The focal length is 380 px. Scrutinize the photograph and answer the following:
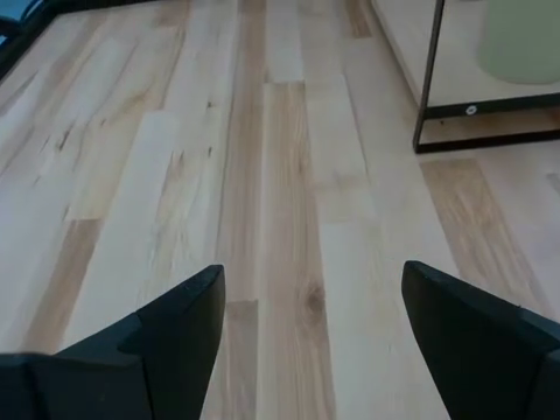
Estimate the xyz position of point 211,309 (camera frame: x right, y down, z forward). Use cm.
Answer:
(-1.7, 2.4, 9.1)

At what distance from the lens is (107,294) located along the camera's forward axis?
0.871ft

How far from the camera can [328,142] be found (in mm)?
347

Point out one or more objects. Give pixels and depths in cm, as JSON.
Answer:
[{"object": "cream-white mug", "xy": [541, 36], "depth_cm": 26.9}]

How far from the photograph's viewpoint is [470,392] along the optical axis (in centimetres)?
7.4

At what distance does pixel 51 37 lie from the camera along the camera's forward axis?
1.884ft

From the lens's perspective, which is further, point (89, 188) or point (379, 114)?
point (379, 114)

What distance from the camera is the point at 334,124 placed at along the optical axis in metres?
0.364

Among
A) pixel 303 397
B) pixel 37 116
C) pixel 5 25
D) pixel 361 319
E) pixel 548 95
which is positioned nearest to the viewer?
pixel 303 397

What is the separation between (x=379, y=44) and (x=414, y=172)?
0.717ft

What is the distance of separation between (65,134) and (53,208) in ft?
0.360

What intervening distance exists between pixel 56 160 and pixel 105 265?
15.8 centimetres

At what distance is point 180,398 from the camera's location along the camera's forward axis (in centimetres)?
7.2

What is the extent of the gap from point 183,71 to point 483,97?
1.095 feet

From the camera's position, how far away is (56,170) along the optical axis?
0.362m

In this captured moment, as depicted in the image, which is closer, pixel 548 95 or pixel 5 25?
pixel 548 95

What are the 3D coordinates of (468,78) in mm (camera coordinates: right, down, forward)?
(152, -106, 306)

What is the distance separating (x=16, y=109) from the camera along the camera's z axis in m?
0.447
